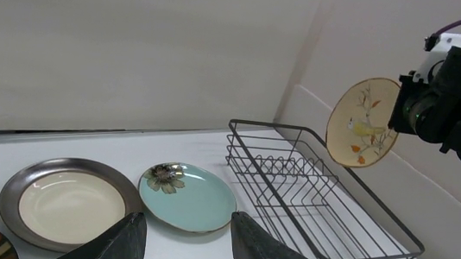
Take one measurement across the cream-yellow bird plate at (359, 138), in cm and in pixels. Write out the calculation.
Real size ~ 17.6 cm
Edge pixels: (359, 166), (364, 80)
Size in pixels = sqrt((364 - 359)**2 + (166 - 80)**2) = 86 px
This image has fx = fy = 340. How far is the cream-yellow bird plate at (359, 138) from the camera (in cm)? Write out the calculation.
Distance from the camera = focal length * real size / size in pixels = 340 * 17.6 / 86 = 69.6 cm
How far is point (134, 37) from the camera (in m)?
0.70
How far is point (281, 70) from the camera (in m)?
0.99
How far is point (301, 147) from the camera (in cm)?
105.3
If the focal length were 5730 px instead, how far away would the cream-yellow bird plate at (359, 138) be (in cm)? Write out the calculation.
Distance from the camera = focal length * real size / size in pixels = 5730 * 17.6 / 86 = 1172.7 cm
